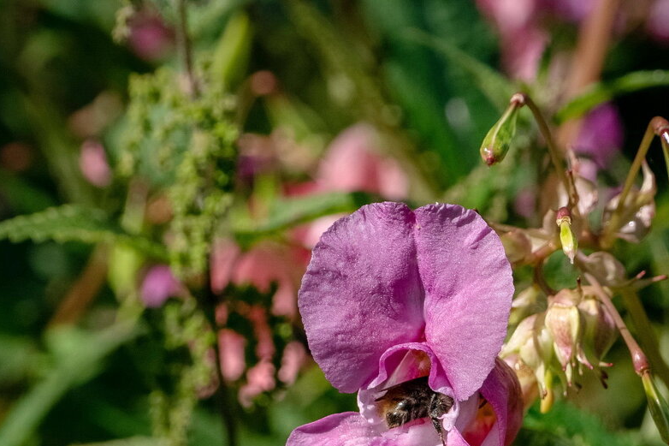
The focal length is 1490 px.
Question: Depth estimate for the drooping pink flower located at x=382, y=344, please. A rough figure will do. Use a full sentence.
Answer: Looking through the camera, the drooping pink flower located at x=382, y=344 is about 156 millimetres away.

